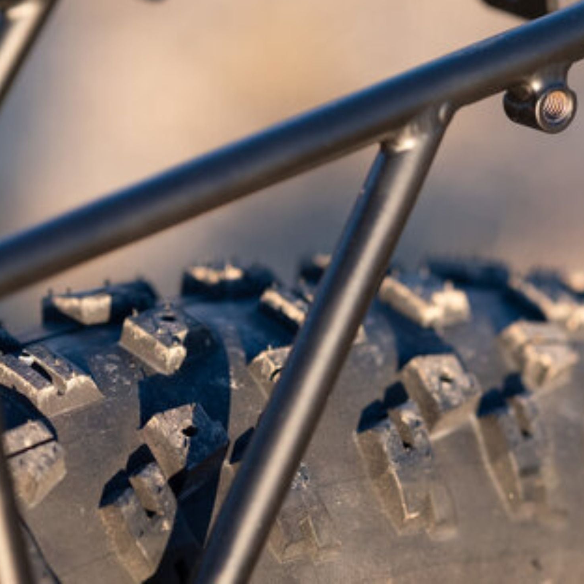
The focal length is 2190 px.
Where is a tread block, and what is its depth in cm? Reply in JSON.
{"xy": [407, 473], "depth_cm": 43.8}
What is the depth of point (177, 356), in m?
0.432
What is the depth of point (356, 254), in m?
0.360
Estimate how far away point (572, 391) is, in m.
0.497
